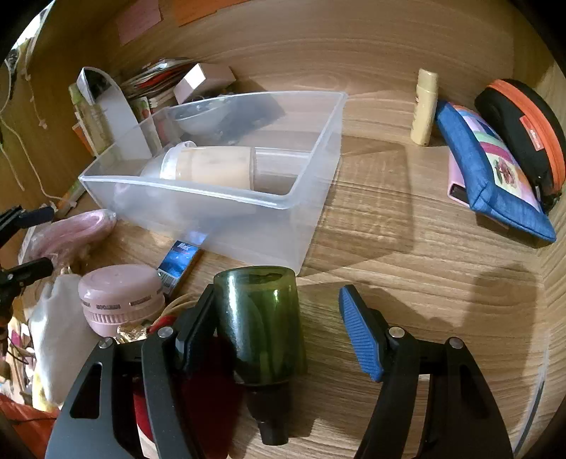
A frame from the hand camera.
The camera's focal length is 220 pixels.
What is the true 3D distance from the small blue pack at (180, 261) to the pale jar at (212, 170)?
7.5 cm
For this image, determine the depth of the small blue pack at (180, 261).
15.8 cm
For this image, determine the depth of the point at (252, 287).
8.8 cm
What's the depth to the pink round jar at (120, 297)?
9.1 cm
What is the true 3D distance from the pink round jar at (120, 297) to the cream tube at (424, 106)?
32.7 cm
